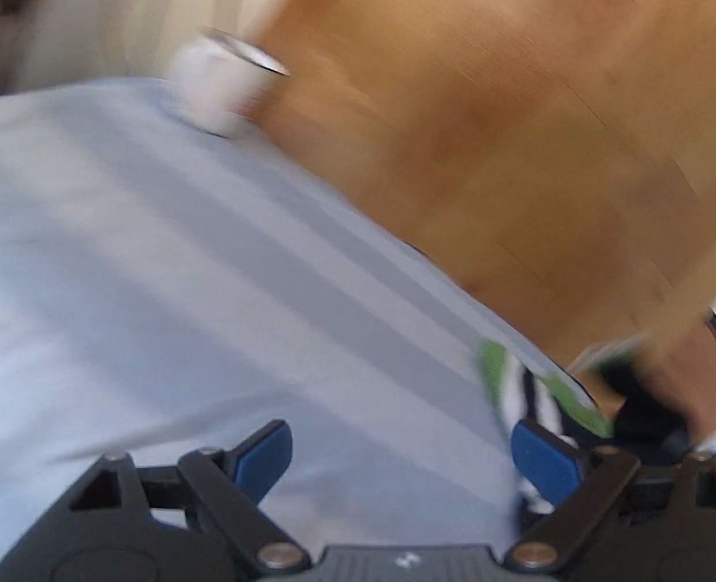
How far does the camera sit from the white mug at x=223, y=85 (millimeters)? 358
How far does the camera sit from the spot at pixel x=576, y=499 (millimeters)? 66
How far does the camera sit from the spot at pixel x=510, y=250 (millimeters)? 538
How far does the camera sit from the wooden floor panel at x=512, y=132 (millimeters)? 467
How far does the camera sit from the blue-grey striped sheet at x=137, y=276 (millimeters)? 205
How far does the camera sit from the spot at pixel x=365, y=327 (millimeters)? 314
